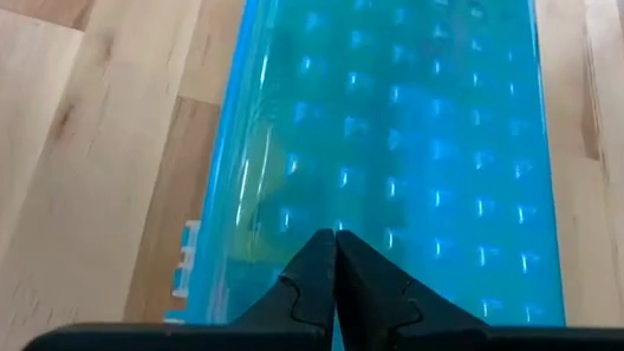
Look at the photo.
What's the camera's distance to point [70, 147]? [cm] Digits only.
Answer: 14.5
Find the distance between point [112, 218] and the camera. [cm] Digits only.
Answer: 14.3
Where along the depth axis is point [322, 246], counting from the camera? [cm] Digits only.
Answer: 9.2
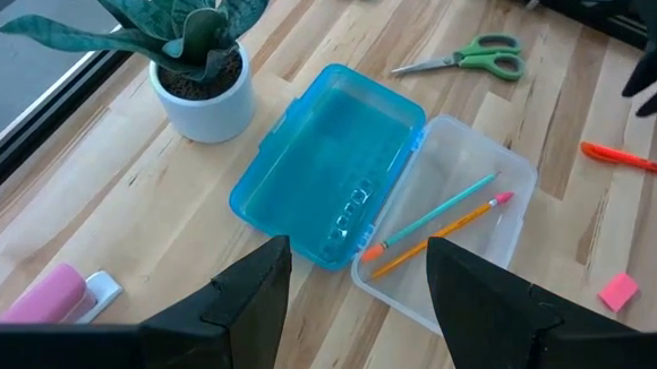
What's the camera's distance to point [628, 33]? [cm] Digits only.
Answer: 52.8
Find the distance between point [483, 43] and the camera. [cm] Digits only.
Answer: 50.5
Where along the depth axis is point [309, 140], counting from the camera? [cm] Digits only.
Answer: 42.1
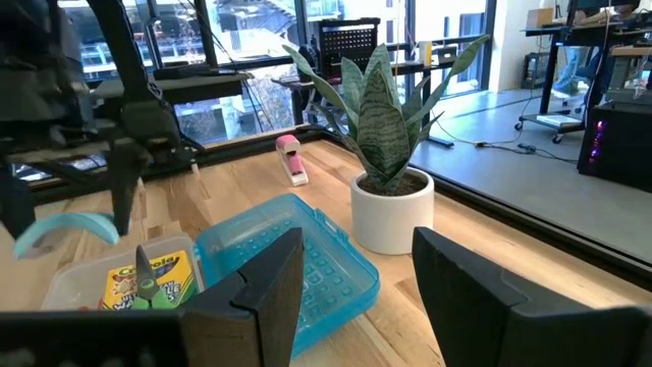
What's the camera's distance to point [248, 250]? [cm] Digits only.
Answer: 41.1
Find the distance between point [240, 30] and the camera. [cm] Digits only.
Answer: 318.5
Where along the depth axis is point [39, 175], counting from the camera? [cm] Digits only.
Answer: 63.8
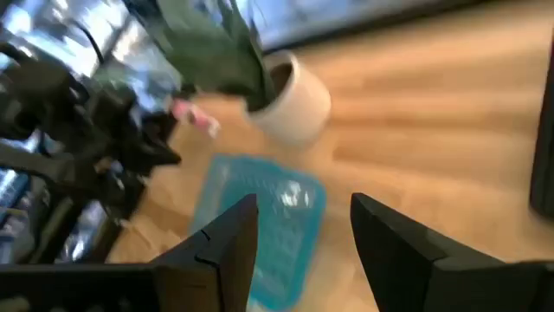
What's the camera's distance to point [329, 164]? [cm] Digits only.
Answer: 33.1
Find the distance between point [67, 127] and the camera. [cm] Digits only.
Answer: 41.1
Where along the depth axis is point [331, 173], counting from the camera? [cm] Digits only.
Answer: 32.2
